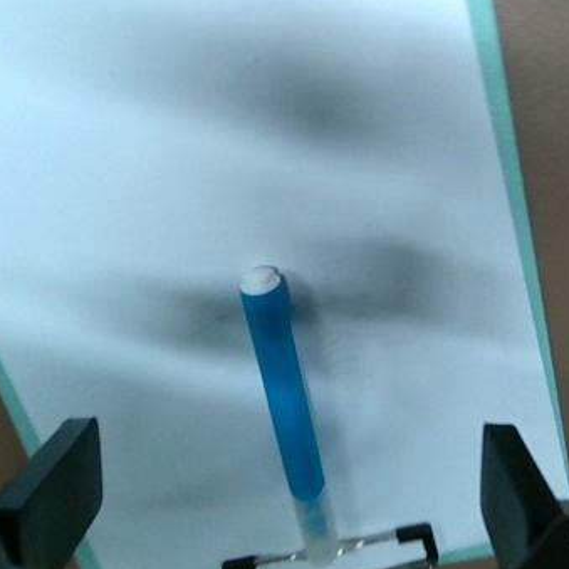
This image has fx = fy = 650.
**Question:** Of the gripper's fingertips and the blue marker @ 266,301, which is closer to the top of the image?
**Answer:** the blue marker @ 266,301

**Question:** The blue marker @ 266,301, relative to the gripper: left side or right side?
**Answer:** left

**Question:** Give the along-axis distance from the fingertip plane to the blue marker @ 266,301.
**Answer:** 8 centimeters

